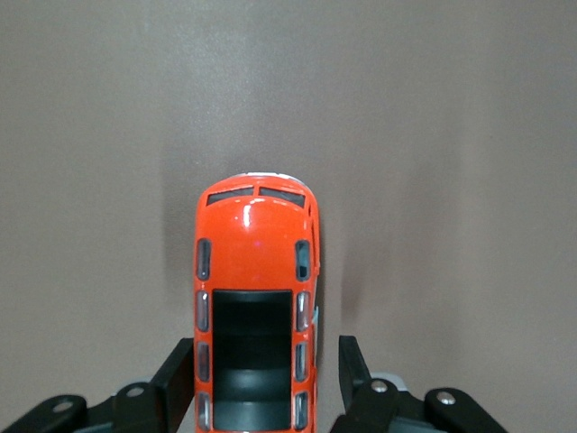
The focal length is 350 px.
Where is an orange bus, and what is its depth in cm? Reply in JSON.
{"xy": [257, 254], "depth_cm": 12.6}
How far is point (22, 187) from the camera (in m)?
0.163
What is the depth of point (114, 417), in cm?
9.9
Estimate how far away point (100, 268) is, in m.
0.166
